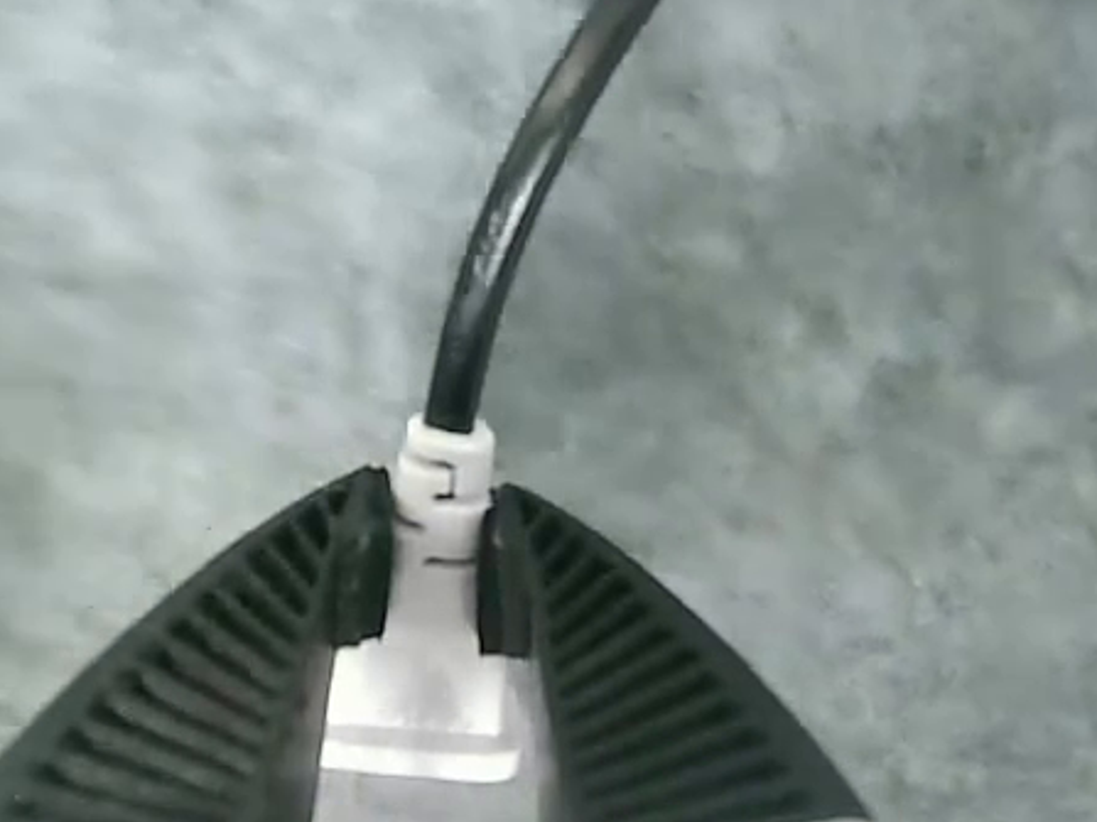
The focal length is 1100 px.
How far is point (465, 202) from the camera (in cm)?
14.6
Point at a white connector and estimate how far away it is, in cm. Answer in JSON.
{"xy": [418, 702], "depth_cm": 12.5}
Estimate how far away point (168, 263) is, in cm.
14.9
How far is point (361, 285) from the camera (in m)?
0.149
